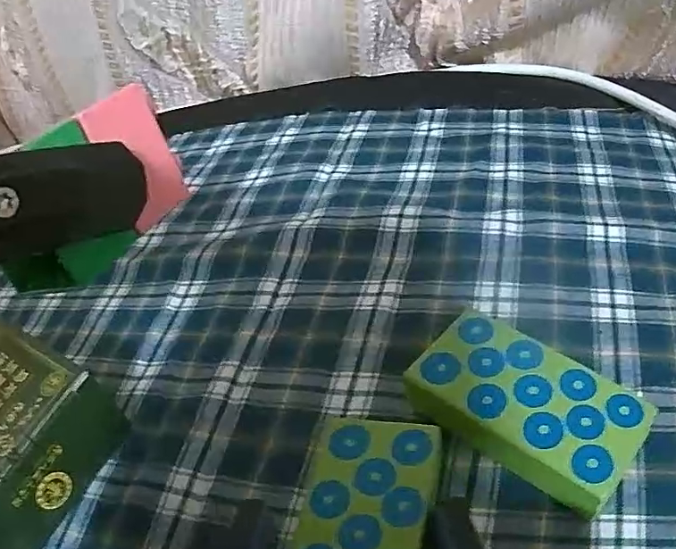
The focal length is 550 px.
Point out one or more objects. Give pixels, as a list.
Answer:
- clear sleeve (18, 449)

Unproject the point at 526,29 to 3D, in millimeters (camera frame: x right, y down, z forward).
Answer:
(98, -135, 264)

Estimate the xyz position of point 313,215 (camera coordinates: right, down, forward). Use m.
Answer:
(-0.010, -0.024, 0.224)

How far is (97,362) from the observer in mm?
192

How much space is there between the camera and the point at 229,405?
6.39 inches

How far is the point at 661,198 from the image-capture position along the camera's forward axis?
7.71 inches

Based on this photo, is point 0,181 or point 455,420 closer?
point 0,181

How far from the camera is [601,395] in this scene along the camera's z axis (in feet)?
0.400

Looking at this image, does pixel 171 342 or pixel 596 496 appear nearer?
pixel 596 496

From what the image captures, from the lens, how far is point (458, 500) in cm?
10.8

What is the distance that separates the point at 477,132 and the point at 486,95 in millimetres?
41

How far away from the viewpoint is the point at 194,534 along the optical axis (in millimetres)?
132

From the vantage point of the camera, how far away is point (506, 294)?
17.3 centimetres

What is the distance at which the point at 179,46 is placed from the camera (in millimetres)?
332

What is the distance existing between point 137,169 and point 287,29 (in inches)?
9.41

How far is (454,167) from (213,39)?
0.620 feet

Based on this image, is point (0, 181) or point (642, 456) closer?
point (0, 181)

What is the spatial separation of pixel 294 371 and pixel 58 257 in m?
0.087
